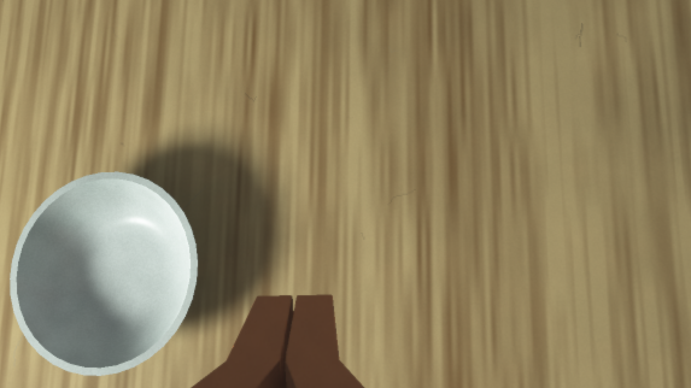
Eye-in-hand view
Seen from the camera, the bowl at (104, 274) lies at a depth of 24.8 cm.
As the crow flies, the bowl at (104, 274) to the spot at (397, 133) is 14.5 cm.
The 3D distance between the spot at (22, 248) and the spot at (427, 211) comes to 17.2 cm.
